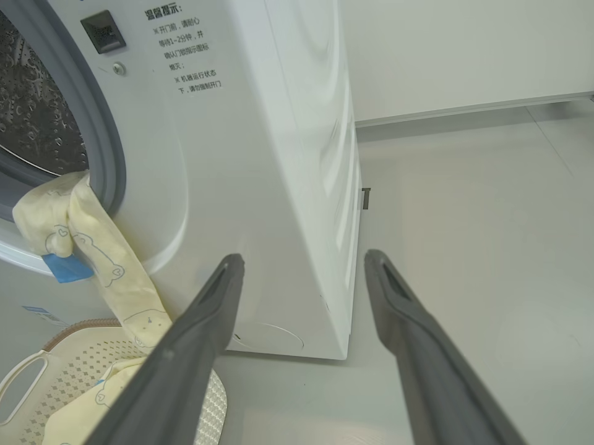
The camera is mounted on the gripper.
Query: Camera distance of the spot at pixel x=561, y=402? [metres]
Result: The depth is 0.362 metres.
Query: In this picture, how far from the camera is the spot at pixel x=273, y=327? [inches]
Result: It's about 16.1 inches away.
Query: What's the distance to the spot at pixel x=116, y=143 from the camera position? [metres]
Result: The camera is 0.261 metres from the spot at pixel x=116, y=143.
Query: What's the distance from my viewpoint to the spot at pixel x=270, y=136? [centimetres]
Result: The depth is 20.5 centimetres.
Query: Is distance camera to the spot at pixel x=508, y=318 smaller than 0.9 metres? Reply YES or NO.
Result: YES
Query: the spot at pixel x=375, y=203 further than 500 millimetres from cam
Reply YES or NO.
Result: YES
